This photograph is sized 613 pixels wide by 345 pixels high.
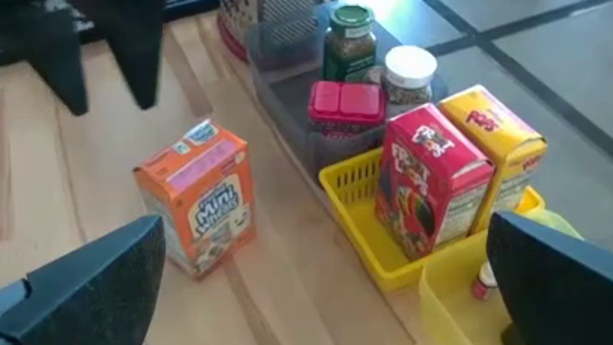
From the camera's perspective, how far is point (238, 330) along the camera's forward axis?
1.273 feet

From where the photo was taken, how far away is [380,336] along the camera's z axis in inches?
15.16

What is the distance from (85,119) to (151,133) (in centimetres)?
8.4

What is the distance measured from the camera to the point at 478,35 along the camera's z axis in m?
2.091

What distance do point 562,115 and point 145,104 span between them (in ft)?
5.944

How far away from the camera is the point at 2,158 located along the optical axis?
503 mm

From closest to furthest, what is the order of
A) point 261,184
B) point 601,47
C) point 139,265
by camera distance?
point 139,265 < point 261,184 < point 601,47

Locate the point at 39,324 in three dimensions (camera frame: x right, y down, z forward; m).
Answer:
(-0.033, 0.019, 0.061)

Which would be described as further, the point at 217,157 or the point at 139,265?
the point at 217,157

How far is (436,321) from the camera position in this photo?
0.349 m

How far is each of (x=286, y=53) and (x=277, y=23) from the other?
0.040 meters

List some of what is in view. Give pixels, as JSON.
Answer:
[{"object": "yellow tray", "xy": [359, 208]}]

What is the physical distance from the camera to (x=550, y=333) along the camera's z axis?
90 mm

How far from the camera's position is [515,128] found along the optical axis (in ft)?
1.150

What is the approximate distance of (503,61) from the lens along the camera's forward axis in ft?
6.496

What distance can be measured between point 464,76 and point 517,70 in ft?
0.721

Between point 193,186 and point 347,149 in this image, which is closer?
point 193,186

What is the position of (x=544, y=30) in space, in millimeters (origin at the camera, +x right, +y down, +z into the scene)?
(1024, -611, 2108)
